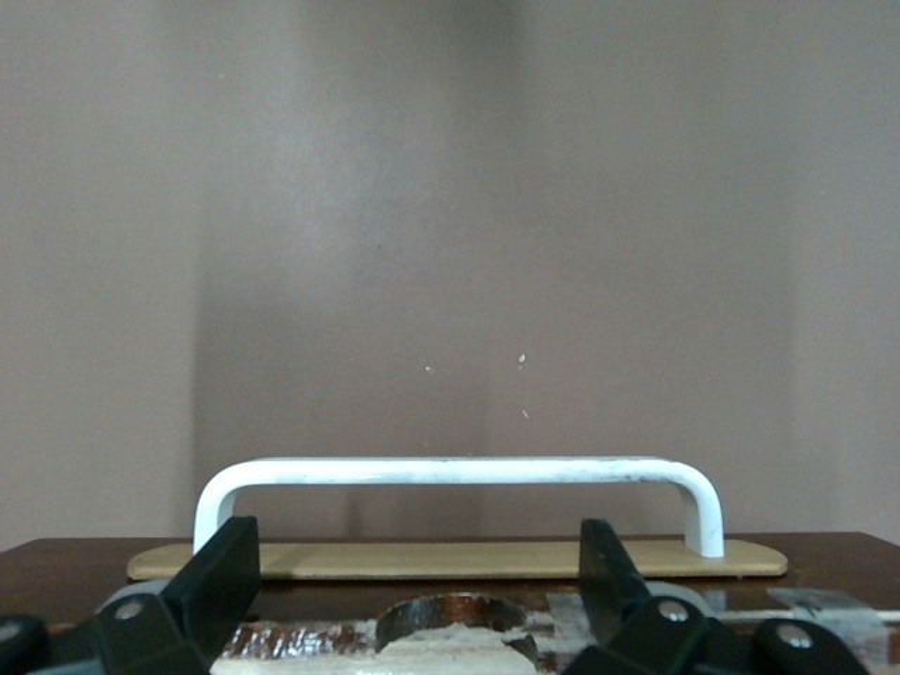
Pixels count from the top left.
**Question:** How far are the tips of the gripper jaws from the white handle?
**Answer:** Looks like 9.2 centimeters.

